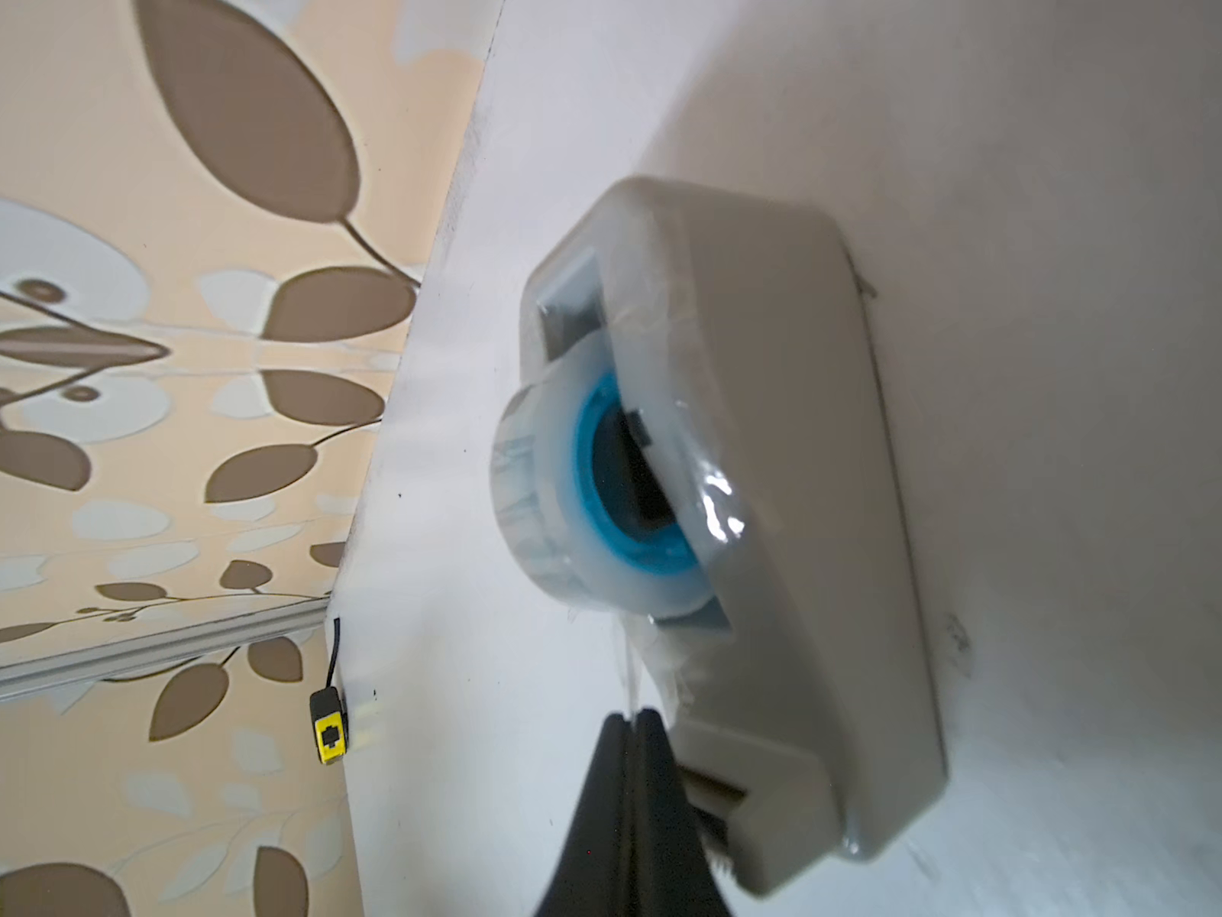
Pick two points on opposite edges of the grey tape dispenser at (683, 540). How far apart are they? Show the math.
Actual span ≈ 7.1 cm
Edge pixels: (524, 570), (902, 499)
Apparent span = √((902 − 524)² + (570 − 499)²) = 385 px
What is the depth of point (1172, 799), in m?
0.075
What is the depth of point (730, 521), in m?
0.081
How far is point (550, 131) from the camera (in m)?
0.192
